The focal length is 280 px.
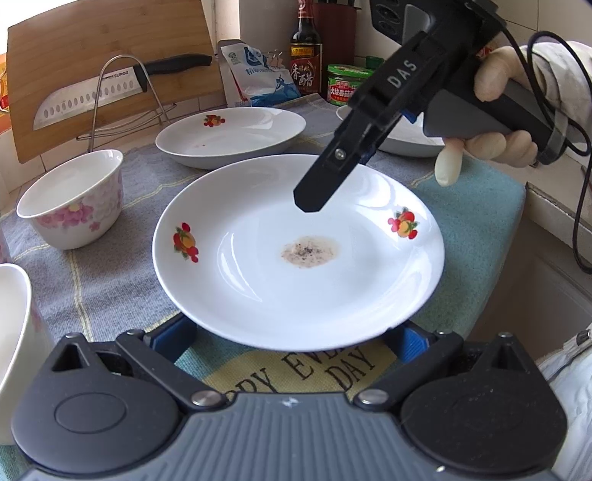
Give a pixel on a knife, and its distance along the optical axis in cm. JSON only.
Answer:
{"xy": [87, 97], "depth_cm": 28.8}

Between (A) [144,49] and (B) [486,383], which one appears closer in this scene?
(B) [486,383]

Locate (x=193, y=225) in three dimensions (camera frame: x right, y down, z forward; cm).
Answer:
(-7.2, -1.1, 19.1)

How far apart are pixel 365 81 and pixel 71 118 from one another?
16.09 inches

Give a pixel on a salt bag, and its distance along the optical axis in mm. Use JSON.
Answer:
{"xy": [259, 78], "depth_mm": 464}

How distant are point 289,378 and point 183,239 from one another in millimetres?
111

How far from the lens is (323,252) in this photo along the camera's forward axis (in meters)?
0.190

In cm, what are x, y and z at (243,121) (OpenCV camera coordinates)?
(-7.5, -17.3, 38.2)

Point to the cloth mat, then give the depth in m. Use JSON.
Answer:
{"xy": [102, 284], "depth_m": 0.167}

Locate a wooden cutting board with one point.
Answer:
[102, 33]

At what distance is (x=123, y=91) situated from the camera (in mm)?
322

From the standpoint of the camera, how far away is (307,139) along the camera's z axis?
36.4 cm

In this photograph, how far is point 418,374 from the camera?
68mm

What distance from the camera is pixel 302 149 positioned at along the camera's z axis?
33.8cm

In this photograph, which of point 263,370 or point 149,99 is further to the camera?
point 149,99

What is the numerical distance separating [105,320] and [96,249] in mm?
81

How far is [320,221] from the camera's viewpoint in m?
0.214

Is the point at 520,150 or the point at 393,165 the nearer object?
the point at 520,150

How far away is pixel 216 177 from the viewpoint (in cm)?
21.7

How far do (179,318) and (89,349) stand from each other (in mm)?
50

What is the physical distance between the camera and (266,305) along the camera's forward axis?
154mm

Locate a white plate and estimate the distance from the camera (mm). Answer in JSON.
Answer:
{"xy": [293, 281], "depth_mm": 170}
